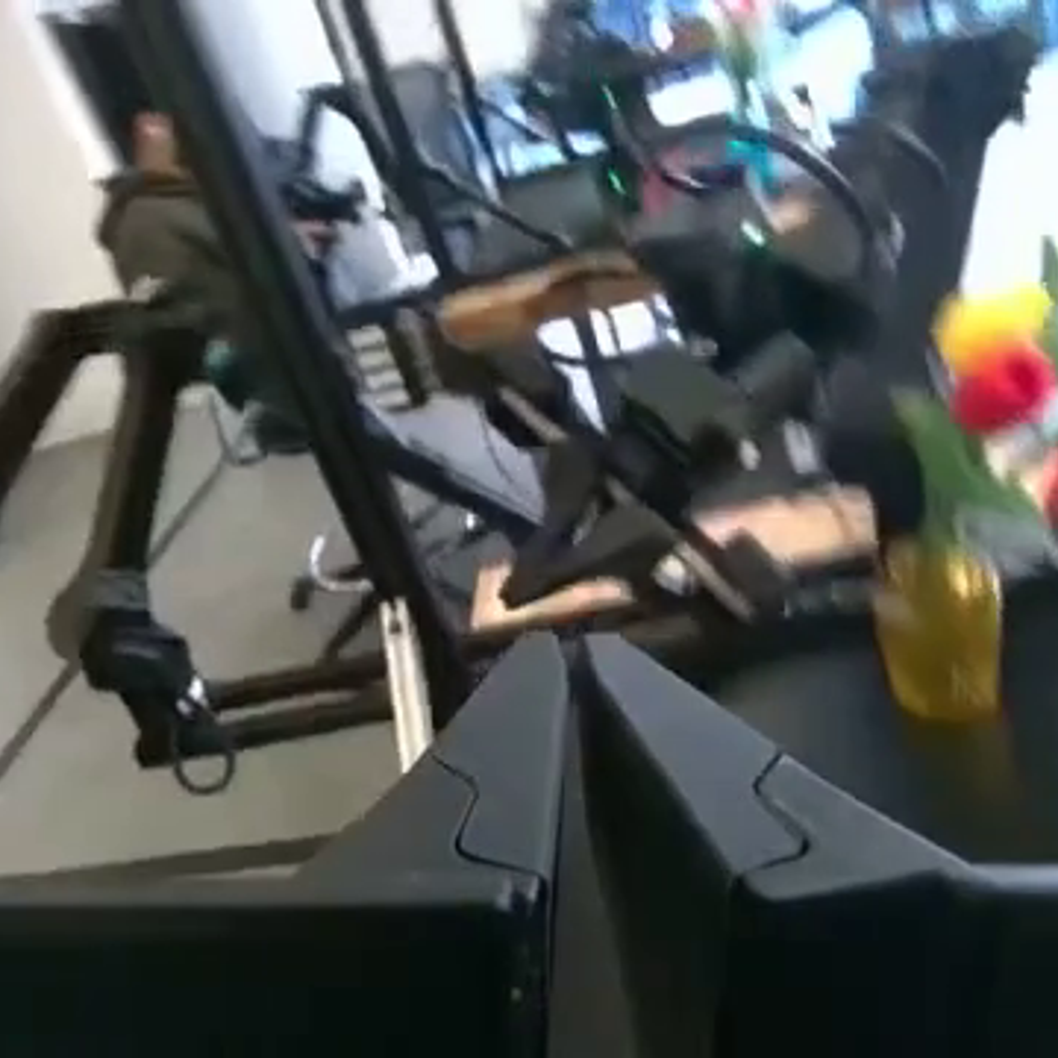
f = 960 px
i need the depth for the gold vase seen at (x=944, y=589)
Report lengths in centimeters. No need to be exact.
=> That's 55 centimeters.
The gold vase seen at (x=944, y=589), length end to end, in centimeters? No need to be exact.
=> Roughly 11 centimeters.
